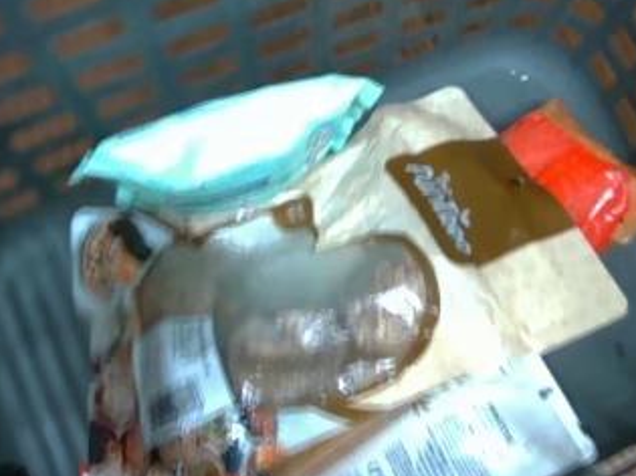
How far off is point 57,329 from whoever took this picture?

13.2 in

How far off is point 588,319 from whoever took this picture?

10.3 in

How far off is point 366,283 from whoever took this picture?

11.0 in

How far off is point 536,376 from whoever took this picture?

12.7 in

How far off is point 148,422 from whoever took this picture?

10.4 in

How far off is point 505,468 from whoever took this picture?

11.9 in

